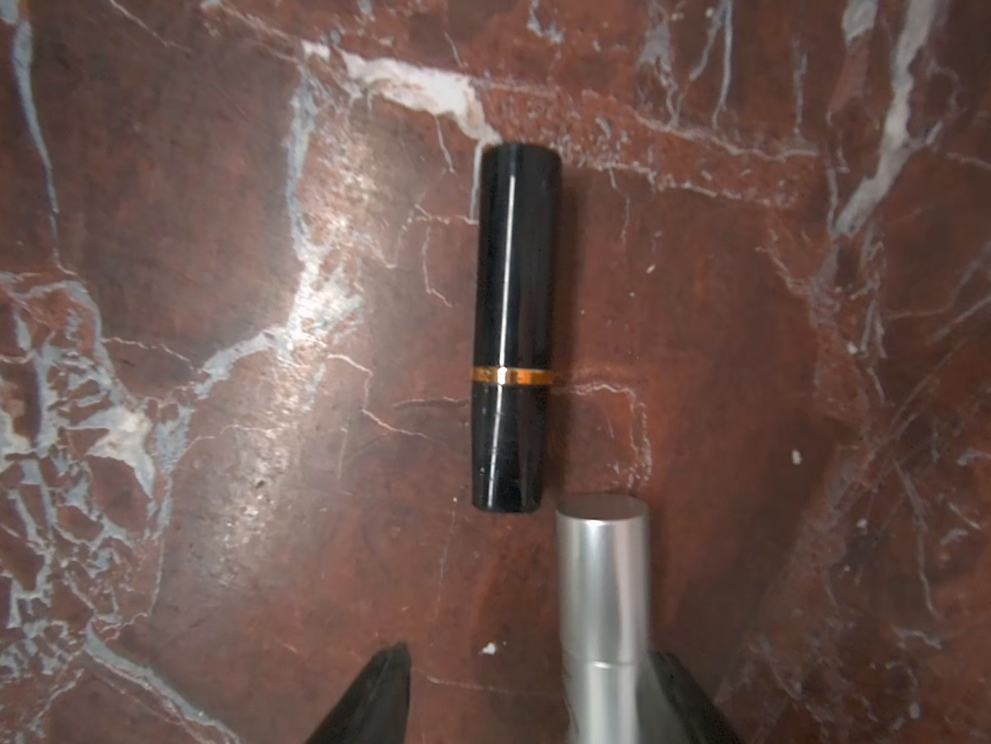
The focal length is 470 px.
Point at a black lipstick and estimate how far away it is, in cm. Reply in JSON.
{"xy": [514, 324], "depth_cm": 10.6}
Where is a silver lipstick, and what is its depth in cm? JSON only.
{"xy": [605, 631], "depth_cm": 10.9}
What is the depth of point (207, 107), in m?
0.120
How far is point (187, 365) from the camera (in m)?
0.126
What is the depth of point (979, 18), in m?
0.118
